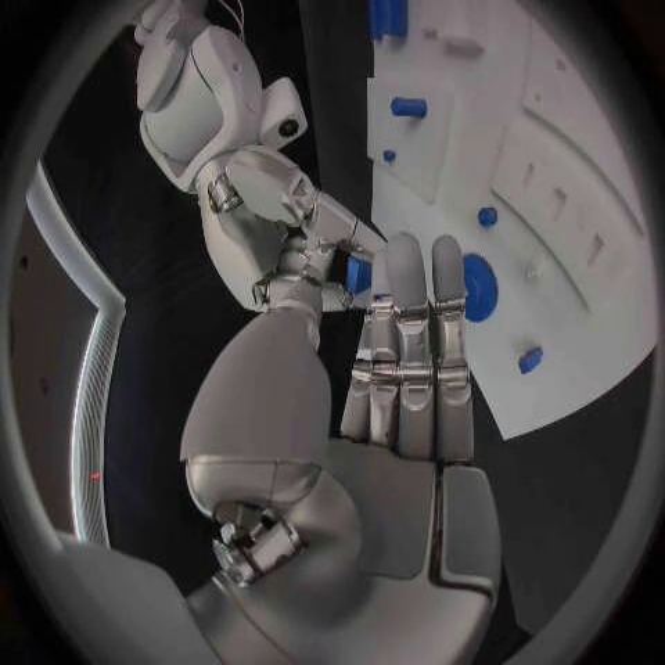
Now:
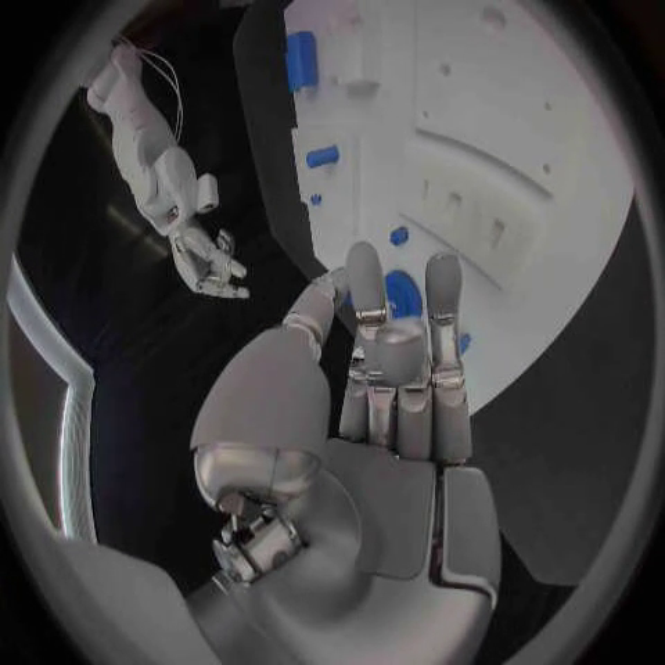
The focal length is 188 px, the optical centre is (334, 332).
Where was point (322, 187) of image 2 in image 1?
[398, 143]
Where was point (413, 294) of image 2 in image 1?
[491, 284]
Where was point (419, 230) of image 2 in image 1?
[512, 217]
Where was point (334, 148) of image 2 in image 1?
[423, 102]
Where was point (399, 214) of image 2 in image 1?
[492, 192]
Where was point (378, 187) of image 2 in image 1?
[470, 158]
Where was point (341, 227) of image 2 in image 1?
[414, 193]
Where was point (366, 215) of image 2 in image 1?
[448, 185]
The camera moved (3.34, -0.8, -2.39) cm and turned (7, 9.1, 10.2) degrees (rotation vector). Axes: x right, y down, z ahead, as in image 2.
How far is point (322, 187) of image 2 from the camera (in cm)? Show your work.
Match in image 1: (398, 143)
Lens distortion: too large to triangulate
Depth ≈ 23.9 cm
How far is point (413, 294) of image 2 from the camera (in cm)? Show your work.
Match in image 1: (491, 284)
Lens distortion: too large to triangulate
Depth ≈ 19.2 cm
